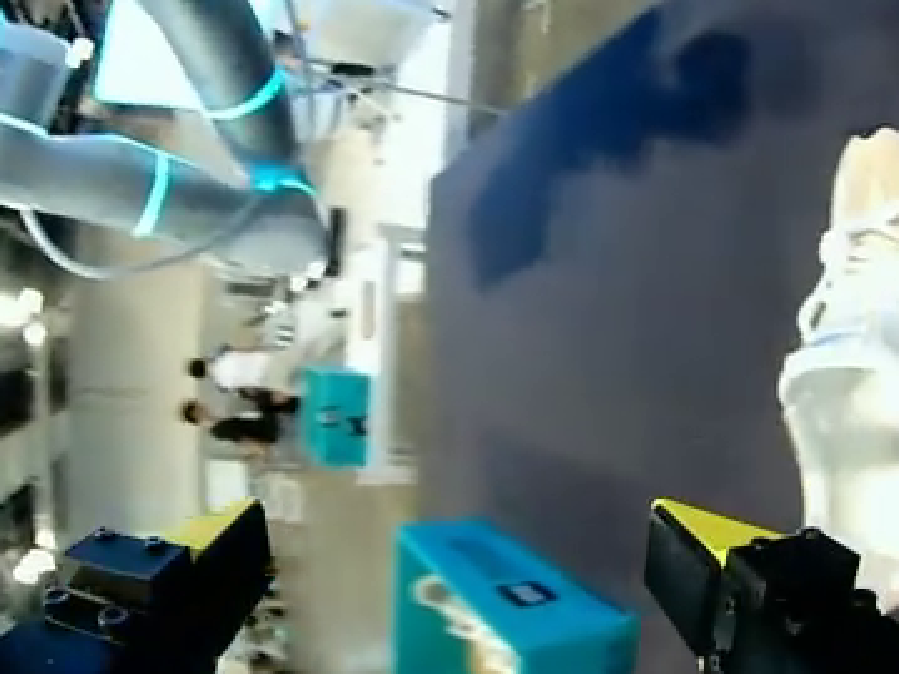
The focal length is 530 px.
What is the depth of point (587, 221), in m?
0.597
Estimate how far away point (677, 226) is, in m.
0.464
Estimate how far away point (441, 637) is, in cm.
73.6
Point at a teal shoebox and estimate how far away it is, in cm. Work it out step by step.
Pixel: (334, 397)
Edge pixels: (331, 464), (336, 369)
Apparent span = sqrt((336 - 331)**2 + (464 - 369)**2) = 95 px
Real span ~ 29.3 cm
Depth = focal length * real span / apparent span = 530 * 29.3 / 95 = 163.5 cm
